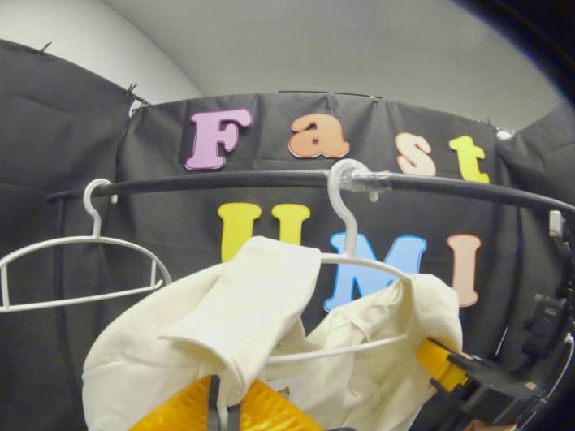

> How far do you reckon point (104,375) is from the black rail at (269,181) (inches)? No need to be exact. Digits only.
10
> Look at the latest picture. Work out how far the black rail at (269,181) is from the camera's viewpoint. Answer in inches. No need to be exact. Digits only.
10
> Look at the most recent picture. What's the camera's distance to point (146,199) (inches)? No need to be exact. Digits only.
38
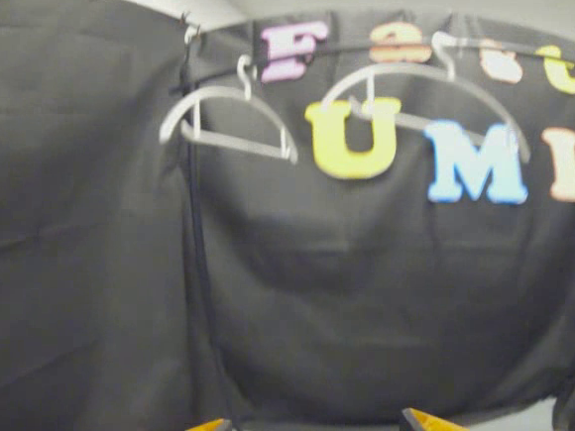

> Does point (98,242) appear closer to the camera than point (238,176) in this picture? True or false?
true
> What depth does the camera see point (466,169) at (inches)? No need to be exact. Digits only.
36
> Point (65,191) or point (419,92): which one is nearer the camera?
point (65,191)
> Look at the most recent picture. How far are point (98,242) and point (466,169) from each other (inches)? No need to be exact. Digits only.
48
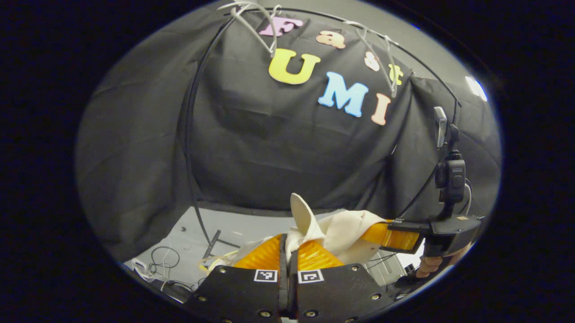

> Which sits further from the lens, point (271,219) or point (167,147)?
point (271,219)
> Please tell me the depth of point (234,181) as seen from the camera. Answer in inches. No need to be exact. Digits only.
42
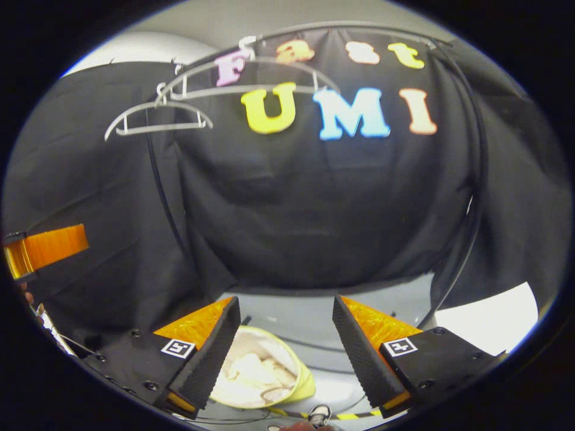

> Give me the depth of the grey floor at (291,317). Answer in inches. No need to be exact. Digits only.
40
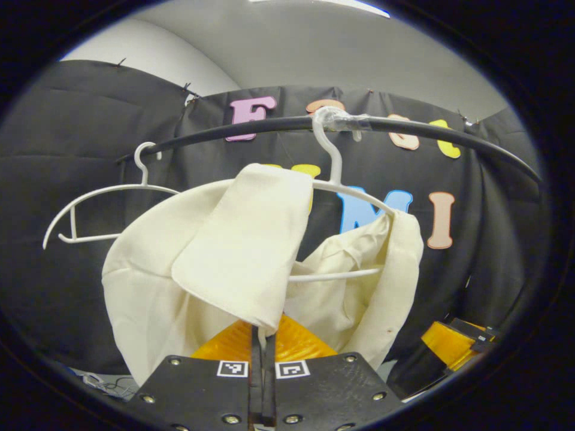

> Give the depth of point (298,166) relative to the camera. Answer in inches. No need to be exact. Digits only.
34
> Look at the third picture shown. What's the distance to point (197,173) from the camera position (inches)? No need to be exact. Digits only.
40
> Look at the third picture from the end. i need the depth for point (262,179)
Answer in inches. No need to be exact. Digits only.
43
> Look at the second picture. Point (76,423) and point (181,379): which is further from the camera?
point (181,379)
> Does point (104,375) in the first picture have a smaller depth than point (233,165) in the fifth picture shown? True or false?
true
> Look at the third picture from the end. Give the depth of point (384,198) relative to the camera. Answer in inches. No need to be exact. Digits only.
42
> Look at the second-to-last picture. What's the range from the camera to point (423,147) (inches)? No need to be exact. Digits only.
29
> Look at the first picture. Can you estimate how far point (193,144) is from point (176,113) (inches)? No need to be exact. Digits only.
10
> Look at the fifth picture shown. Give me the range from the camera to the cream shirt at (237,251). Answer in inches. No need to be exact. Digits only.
4
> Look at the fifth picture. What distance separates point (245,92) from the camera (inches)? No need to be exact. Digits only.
38
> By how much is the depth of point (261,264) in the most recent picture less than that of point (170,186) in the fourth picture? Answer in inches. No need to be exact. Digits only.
37
